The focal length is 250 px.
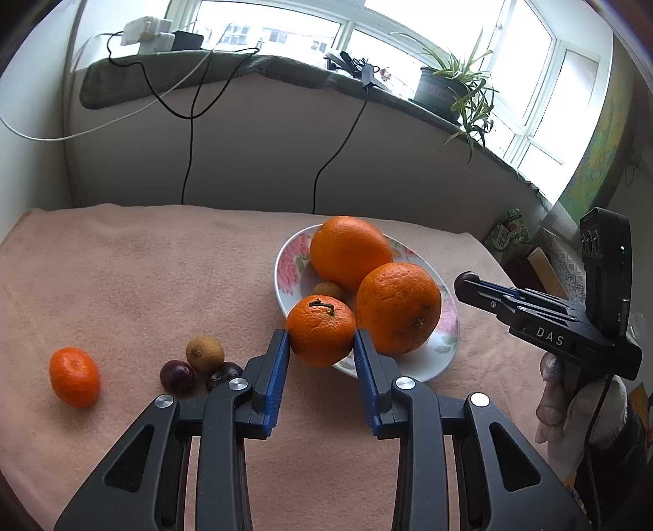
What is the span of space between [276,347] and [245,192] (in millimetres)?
371

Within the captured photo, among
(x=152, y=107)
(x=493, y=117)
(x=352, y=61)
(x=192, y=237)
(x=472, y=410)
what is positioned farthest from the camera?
(x=493, y=117)

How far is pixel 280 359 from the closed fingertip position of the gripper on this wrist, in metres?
0.037

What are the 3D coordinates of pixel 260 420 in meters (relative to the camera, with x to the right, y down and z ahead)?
(-0.019, 0.047, 0.067)

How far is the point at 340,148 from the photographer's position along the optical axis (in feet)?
1.332

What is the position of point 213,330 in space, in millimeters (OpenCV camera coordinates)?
(-82, 44, 174)

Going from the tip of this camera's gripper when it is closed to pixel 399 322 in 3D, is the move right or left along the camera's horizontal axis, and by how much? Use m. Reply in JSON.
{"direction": "right", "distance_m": 0.052}

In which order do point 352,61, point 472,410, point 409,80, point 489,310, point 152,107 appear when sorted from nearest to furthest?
point 472,410
point 489,310
point 152,107
point 352,61
point 409,80

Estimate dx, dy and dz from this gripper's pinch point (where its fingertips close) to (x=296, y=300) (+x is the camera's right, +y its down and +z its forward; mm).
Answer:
(-19, -13, 60)

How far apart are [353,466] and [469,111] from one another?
53.8cm

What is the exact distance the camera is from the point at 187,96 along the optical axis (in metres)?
0.266

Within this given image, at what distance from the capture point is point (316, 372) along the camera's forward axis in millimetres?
176

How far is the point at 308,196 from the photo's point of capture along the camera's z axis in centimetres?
45.8

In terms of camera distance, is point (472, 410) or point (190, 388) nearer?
point (472, 410)

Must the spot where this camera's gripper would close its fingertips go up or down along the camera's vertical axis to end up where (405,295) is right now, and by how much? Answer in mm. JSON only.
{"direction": "up", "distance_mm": 19}

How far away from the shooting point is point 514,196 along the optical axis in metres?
0.646

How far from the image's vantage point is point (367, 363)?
92mm

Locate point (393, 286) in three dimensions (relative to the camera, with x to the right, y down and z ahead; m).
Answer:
(0.048, 0.010, 0.164)

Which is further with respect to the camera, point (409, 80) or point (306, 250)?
point (409, 80)

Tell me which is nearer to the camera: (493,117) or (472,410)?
(472,410)

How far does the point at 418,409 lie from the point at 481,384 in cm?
20.3

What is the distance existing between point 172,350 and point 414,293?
0.577 feet

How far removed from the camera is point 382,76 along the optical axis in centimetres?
87.0

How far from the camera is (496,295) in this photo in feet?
0.538

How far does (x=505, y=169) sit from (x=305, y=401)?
78.1 cm

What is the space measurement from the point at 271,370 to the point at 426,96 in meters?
0.631

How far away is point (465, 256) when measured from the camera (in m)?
0.389
